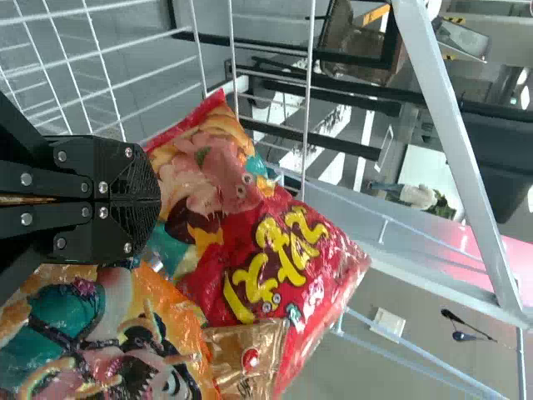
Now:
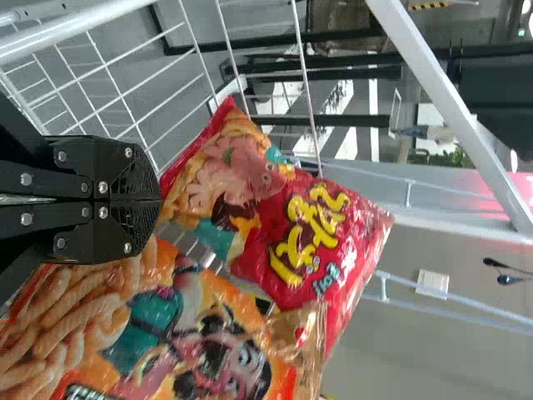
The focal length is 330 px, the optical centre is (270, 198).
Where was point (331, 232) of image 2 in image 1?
[301, 267]
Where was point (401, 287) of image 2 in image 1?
[357, 323]
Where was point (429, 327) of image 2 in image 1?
[376, 368]
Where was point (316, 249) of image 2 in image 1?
[278, 285]
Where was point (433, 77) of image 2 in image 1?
[450, 119]
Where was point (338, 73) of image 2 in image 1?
[340, 97]
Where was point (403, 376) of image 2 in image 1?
out of view
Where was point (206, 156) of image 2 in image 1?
[177, 150]
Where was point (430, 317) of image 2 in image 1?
[379, 357]
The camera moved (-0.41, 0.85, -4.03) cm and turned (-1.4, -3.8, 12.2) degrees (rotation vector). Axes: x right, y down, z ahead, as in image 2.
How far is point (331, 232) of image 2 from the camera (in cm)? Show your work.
In image 1: (301, 267)
Lens distortion: small
Corrected for the turn = (301, 267) rotated by (1.4, 3.8, -12.2) degrees = (336, 249)
Disparity in y = 249 − 232 = 17 px
Pixels from centre = 249 − 198 = 51 px
Depth = (focal length × move down − pixels from centre × move ahead) / disparity = (330 × 0.85 − 51 × (-4.03)) / 17 = (280.5 − (-205.53)) / 17 = 486.03 / 17 = 28.6 cm
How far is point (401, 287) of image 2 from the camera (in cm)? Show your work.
In image 1: (357, 323)
Lens distortion: small
Corrected for the turn = (357, 323) rotated by (1.4, 3.8, -12.2) degrees = (404, 293)
Disparity in y = 293 − 287 = 6 px, too small to triangulate
Estimated depth ≈ 143.0 cm
